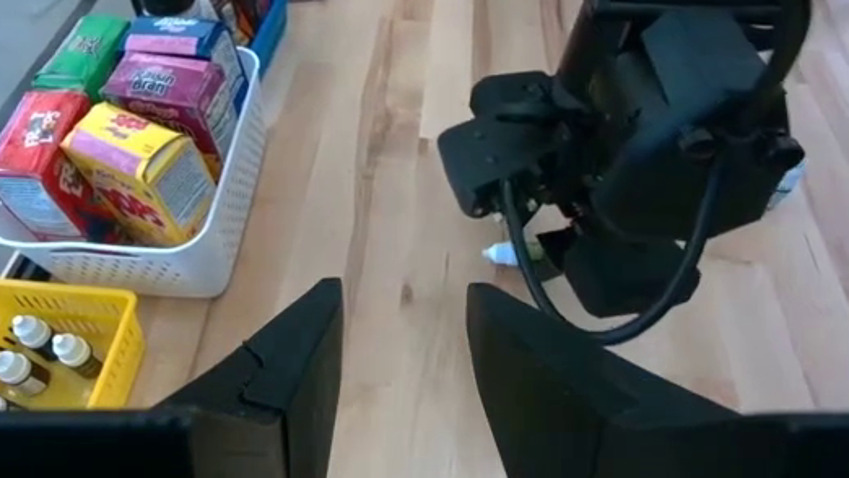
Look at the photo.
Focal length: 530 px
In which lateral direction, left or right, does the white cap at <12, 366> sit relative to the gripper?
(A) right
(B) left
-> (B) left
Is the yellow bin at <87, 311> less than 0.48 m from the gripper's fingertips?
(A) Yes
(B) No
-> (A) Yes
Along the approach direction, how far must the gripper still advance to reach the small dark bottle at <33, 332>?
(A) 0.107 m
(B) 0.351 m
(C) 0.059 m
(D) 0.194 m
-> (D) 0.194 m
The small dark bottle at <33, 332> is the target. How far do I shift sideways and vertically to align?
(A) right: 0.221 m; up: 0.135 m
(B) left: 0.221 m; down: 0.135 m
(C) left: 0.221 m; up: 0.135 m
(D) right: 0.221 m; down: 0.135 m
-> (B) left: 0.221 m; down: 0.135 m
To center the gripper's aim on the white cap at <12, 366>, which vertical direction in the camera picture?
(A) up
(B) down
-> (B) down
How far is the white cap at <12, 366> beyond where the jaws currently end, along the gripper axis?
(A) 0.175 m
(B) 0.301 m
-> (A) 0.175 m
